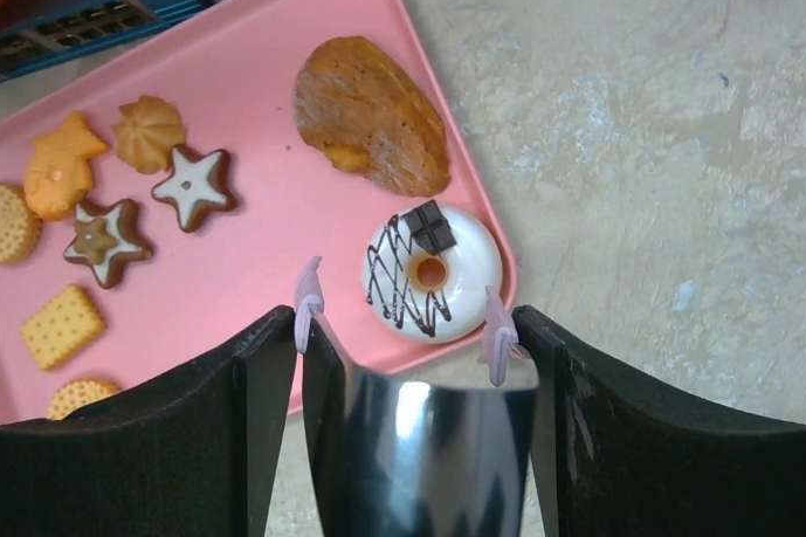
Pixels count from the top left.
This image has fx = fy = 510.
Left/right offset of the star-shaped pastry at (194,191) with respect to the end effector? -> left 115 mm
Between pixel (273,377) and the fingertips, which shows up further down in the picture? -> pixel (273,377)
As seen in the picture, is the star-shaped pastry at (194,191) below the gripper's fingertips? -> no
